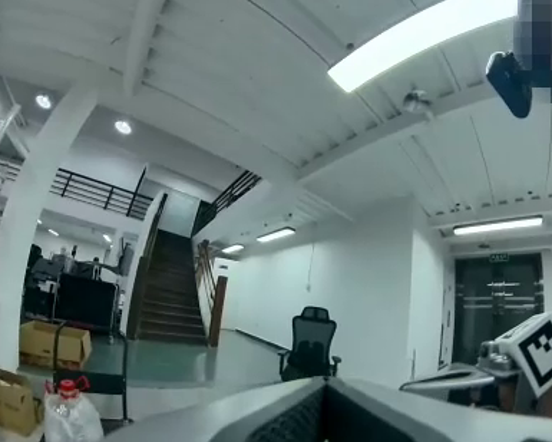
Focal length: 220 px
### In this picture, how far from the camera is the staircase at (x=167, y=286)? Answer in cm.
About 448.7 centimetres from the camera.

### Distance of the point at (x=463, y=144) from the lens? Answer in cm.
159.2 centimetres from the camera.

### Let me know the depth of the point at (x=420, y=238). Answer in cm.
It's about 252.7 centimetres away.

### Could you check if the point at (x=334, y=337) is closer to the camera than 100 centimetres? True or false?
False.

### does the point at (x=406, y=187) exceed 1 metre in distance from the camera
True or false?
True.

